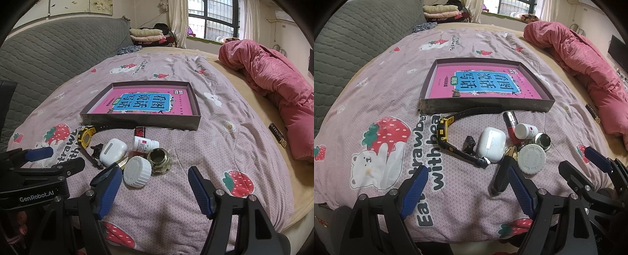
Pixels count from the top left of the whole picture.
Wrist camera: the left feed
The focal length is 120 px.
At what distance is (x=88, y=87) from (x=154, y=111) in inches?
14.94

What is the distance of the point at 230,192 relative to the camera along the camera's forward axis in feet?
0.529

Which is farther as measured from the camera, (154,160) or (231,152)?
(231,152)

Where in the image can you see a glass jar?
(159, 160)

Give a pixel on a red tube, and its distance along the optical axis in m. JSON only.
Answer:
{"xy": [140, 131], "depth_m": 0.249}

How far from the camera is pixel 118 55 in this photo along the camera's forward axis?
1126 millimetres

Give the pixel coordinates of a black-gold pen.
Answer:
(106,173)

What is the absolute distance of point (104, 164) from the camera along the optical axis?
0.214 meters

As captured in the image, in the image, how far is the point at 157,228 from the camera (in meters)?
0.136

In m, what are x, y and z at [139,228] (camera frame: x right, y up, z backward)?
(-0.024, -0.133, -0.137)

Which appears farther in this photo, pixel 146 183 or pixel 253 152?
pixel 253 152

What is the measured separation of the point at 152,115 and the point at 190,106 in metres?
0.132

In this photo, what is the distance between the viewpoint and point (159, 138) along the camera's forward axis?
0.801ft

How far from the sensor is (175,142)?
0.769ft

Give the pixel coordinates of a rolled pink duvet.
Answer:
(275, 82)

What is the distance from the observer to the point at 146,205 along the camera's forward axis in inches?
6.26

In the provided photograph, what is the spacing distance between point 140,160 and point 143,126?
0.106 metres

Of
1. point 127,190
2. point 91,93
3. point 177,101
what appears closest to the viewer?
point 127,190

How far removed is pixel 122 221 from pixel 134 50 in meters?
1.572

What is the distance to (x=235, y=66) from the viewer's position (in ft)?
2.151

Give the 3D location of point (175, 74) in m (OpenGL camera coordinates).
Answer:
(0.091, 0.291, -0.501)

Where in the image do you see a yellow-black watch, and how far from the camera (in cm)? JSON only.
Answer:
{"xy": [85, 137], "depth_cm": 23.8}

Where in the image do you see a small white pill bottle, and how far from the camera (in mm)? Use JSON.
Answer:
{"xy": [144, 146], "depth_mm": 204}
